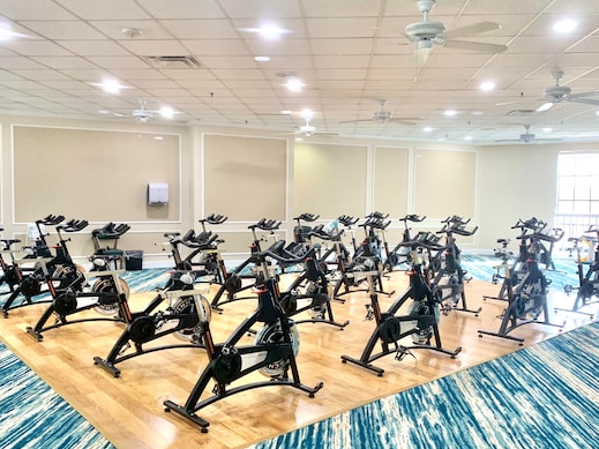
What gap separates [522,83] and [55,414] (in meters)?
6.26

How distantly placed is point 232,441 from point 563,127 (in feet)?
32.4

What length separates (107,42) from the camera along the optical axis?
459cm

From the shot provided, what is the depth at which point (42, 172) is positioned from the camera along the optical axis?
354 inches

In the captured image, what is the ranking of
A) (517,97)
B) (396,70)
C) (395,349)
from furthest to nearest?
(517,97)
(396,70)
(395,349)

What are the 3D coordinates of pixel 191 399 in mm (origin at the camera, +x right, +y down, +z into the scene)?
(-731, 1182, 3103)

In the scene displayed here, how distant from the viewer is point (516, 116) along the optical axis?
8.46 metres

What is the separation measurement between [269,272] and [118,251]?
236 inches

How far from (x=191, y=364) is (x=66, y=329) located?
1924 mm

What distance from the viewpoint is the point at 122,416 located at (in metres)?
3.17

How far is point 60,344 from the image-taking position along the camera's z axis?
4681 mm

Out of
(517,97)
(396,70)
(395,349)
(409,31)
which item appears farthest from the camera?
(517,97)

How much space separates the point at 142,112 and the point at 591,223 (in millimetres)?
11237

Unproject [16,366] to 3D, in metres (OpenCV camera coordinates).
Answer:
(-2.52, 1.27, 4.10)

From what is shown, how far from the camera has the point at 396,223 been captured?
498 inches

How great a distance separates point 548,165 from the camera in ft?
41.2

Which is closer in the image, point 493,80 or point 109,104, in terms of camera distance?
point 493,80

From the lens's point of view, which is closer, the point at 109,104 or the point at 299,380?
the point at 299,380

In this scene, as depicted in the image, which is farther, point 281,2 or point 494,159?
point 494,159

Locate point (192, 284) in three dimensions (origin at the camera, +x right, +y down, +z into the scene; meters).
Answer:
(-0.82, 0.46, 3.52)

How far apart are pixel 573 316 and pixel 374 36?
4521 millimetres

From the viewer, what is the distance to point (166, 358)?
4317 mm

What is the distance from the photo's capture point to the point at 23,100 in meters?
7.60
